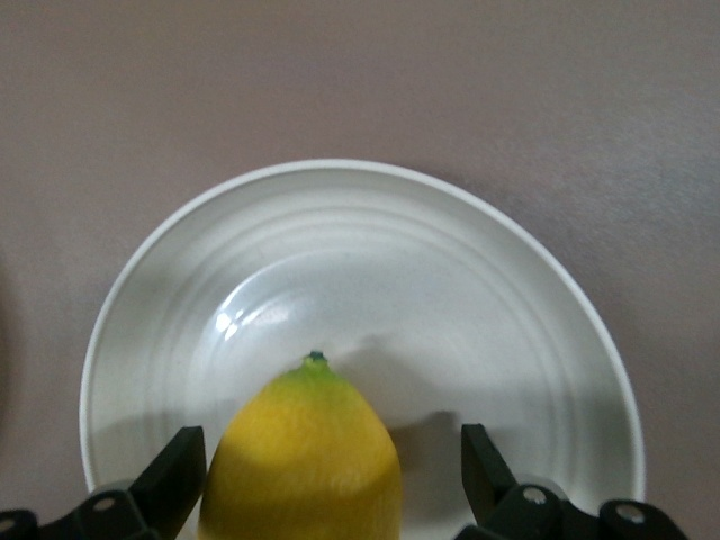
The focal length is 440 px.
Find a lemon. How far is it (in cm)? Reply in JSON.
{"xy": [306, 466], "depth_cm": 11.6}
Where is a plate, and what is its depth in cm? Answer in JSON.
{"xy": [374, 264], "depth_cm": 15.8}
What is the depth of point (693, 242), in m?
0.145
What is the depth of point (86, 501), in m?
0.102
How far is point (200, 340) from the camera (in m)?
0.171
